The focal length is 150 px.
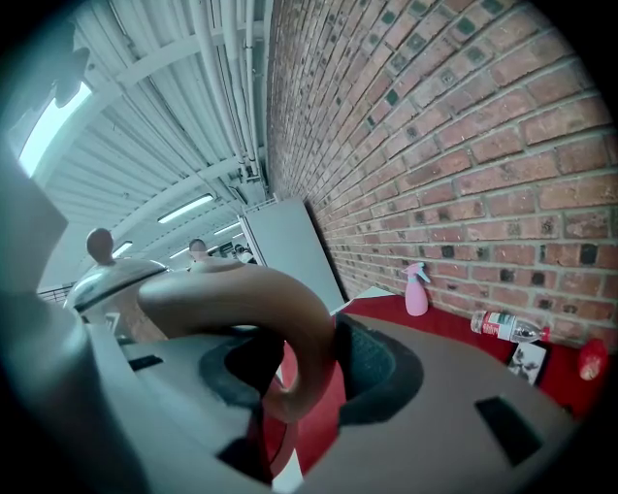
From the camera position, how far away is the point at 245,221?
1.083 m

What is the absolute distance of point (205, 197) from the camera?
7.110 ft

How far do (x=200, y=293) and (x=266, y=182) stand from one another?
340.1 cm

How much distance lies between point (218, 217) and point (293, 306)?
452.3 centimetres

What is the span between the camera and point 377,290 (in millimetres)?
740

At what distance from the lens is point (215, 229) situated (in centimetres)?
390.4

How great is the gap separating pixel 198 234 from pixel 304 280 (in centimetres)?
418.4

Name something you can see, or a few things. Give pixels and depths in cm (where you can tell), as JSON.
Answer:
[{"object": "lid", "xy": [115, 275]}, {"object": "curved handle", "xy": [260, 300], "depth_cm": 7.0}]

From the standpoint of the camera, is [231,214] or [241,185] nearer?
[241,185]

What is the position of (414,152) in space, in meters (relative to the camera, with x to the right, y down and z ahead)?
(0.290, -0.257, 0.311)

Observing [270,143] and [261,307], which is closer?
[261,307]

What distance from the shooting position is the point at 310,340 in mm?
79

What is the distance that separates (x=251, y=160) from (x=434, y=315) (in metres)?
2.427

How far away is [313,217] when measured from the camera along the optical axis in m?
1.330

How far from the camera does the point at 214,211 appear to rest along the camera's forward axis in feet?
11.581

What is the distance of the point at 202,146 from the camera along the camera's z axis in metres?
1.530

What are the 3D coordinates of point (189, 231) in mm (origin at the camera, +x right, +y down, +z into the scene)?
(-3443, -445, 3557)

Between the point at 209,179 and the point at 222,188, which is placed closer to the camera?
the point at 209,179
